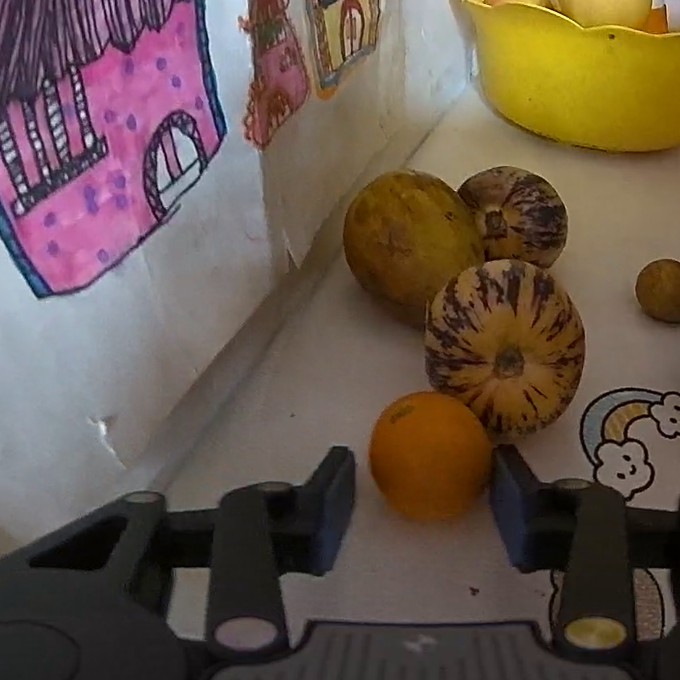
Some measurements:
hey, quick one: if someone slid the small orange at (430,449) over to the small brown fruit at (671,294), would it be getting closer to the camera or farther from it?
Farther.

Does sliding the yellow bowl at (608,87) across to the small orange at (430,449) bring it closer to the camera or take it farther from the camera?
Closer.

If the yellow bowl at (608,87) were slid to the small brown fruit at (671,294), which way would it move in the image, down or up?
Down.

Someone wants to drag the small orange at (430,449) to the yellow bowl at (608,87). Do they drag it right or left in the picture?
Right.

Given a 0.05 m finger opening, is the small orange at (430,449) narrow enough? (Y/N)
Y.

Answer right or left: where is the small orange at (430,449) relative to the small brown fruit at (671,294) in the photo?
Left.

